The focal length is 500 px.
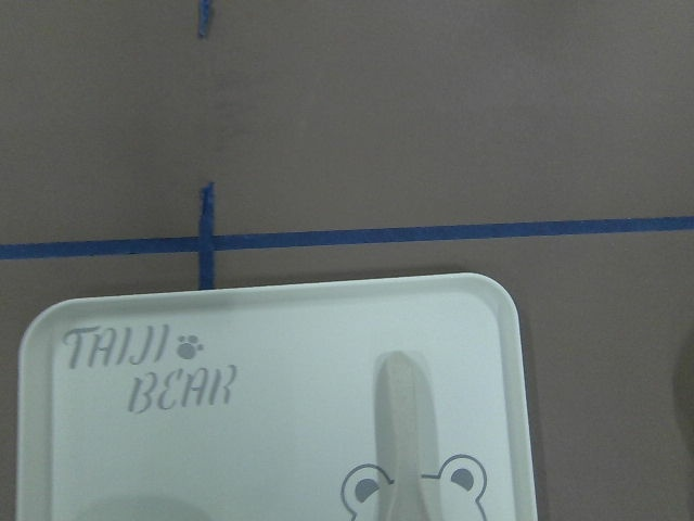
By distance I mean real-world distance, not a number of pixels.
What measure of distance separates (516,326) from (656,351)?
0.354 ft

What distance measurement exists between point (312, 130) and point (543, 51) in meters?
0.18

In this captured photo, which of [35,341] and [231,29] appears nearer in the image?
[35,341]

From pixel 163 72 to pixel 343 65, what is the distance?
123 millimetres

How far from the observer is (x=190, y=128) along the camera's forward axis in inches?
13.36

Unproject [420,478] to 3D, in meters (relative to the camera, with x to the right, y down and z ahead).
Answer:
(0.046, 0.136, 0.320)

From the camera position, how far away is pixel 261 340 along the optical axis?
1.062 ft

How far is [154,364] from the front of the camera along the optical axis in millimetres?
315

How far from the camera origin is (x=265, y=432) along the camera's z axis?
31.7cm

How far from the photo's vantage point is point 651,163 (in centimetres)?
36.3

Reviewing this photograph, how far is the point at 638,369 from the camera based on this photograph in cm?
34.5

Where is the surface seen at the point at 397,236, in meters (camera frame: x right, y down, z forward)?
(0.034, -0.019, 0.342)

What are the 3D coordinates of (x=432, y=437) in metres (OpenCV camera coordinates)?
(0.055, 0.113, 0.326)

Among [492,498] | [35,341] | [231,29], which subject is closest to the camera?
[35,341]

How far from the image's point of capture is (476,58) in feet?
1.19

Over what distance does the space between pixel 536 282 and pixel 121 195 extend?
283 mm

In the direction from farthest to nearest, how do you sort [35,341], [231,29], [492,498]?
1. [231,29]
2. [492,498]
3. [35,341]

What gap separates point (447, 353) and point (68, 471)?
0.24 m

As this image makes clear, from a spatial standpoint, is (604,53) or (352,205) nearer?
(352,205)

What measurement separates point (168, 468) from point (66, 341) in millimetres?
100

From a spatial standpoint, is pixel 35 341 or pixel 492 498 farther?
pixel 492 498

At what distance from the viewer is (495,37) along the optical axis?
0.37 meters

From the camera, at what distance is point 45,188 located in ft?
1.07
